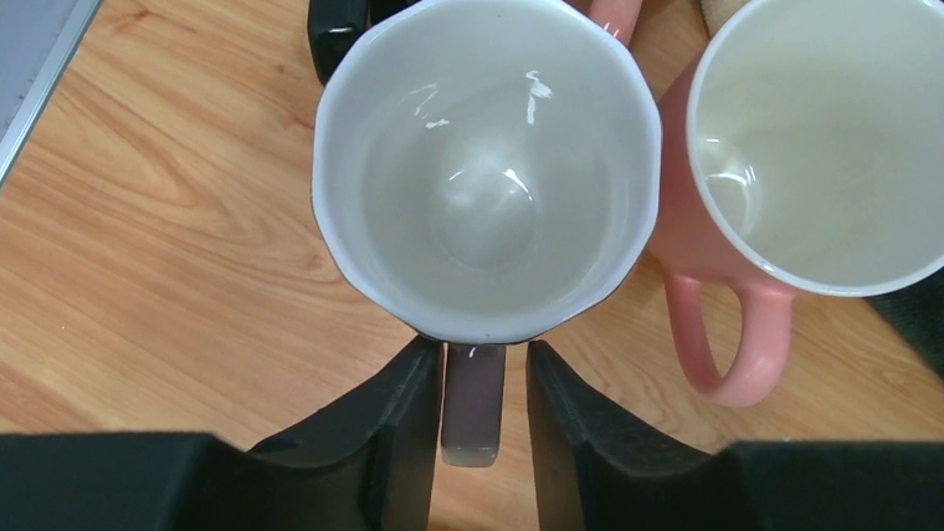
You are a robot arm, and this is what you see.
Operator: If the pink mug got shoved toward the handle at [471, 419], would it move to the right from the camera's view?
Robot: No.
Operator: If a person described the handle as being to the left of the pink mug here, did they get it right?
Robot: Yes.
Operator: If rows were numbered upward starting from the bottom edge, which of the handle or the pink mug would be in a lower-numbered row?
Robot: The handle.
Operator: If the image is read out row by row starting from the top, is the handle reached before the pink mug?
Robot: No.
